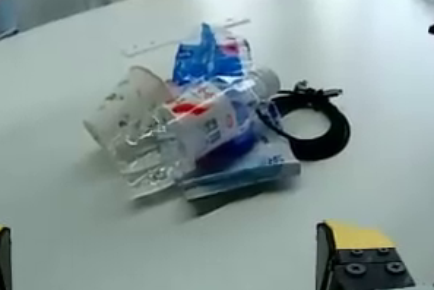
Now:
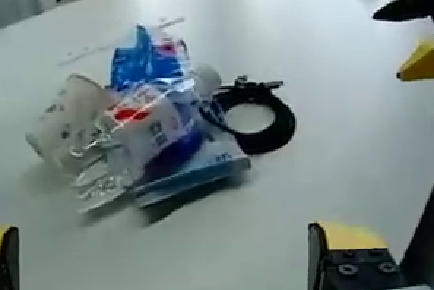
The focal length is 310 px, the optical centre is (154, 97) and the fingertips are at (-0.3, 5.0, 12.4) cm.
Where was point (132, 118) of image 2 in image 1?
[190, 113]
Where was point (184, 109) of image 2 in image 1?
[241, 108]
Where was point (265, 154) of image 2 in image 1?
[316, 161]
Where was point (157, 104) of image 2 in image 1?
[215, 101]
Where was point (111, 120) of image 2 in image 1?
[169, 113]
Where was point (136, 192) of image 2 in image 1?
[185, 185]
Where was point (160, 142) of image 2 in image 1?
[213, 139]
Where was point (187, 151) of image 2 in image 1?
[240, 150]
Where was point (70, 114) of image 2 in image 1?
[129, 104]
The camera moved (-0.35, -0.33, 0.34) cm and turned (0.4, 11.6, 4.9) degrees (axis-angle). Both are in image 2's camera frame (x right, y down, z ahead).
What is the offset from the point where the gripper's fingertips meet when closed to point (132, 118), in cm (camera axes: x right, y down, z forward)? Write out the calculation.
Same point in image 1: (190, 113)
Lens distortion: small
Without the rotation = (190, 113) rotated by (-0.4, -11.6, -4.9) degrees = (128, 115)
Disparity in x = 128 - 132 = -4 px, too small to triangulate
Depth by eye: about 25.8 cm
Right of the camera = (x - centre x) * depth / focal length = (132 - 154) * 25.8 / 310 = -1.8 cm
Down from the camera = (y - centre y) * depth / focal length = (118 - 97) * 25.8 / 310 = 1.7 cm
Offset = (right, down, depth) - fingertips = (-1.8, 1.7, 25.8) - (-0.3, 5.0, 12.4) = (-1.5, -3.3, 13.4) cm
Would closing now pinch that exact spot? no
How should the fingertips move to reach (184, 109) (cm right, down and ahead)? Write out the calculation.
Same point in image 1: (241, 108)
Lens distortion: small
Without the rotation = (241, 108) rotated by (-0.4, -11.6, -4.9) degrees = (177, 105)
Disparity in x = 177 - 184 = -7 px, too small to triangulate
Depth by eye: about 28.7 cm
Right of the camera = (x - centre x) * depth / focal length = (184 - 154) * 28.7 / 310 = 2.8 cm
Down from the camera = (y - centre y) * depth / focal length = (109 - 97) * 28.7 / 310 = 1.1 cm
Offset = (right, down, depth) - fingertips = (2.8, 1.1, 28.7) - (-0.3, 5.0, 12.4) = (3.1, -3.9, 16.3) cm
Would closing now pinch that exact spot? no
